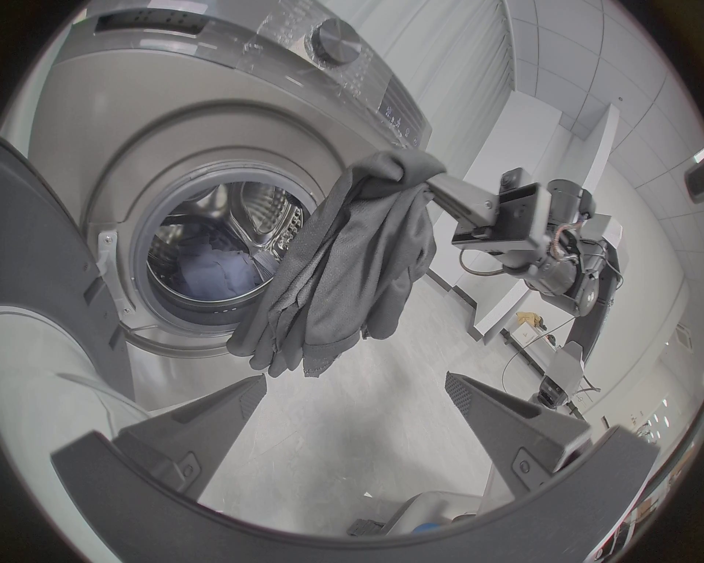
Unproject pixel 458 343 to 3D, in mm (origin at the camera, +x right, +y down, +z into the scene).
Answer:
(896, 522, 1432)

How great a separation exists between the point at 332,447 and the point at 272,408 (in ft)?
0.752

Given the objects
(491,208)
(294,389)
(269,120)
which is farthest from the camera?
(294,389)

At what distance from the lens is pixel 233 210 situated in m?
0.462

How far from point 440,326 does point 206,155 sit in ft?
5.696

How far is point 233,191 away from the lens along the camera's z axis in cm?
42.2

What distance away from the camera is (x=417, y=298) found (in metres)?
1.739

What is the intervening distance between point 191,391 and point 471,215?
66.6 centimetres

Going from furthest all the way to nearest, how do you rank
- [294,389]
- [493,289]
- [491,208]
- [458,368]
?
[493,289] > [458,368] > [294,389] > [491,208]

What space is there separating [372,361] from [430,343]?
0.578m

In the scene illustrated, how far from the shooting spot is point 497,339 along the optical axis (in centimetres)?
198.2

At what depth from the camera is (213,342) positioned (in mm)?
325

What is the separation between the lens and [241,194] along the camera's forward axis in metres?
0.443

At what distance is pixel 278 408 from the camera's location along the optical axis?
20.63 inches

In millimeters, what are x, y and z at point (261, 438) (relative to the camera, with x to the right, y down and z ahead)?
(-263, 461, 425)

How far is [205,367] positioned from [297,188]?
43.4 cm

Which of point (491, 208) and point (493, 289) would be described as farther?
point (493, 289)

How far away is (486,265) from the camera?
2.162 meters

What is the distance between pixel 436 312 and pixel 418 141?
162.6cm

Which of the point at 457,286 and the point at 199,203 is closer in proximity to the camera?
the point at 199,203

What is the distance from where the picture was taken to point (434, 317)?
159.4 cm

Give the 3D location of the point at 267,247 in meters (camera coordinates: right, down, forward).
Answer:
(-0.298, -0.119, 0.636)

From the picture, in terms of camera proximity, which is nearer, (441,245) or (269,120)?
(269,120)
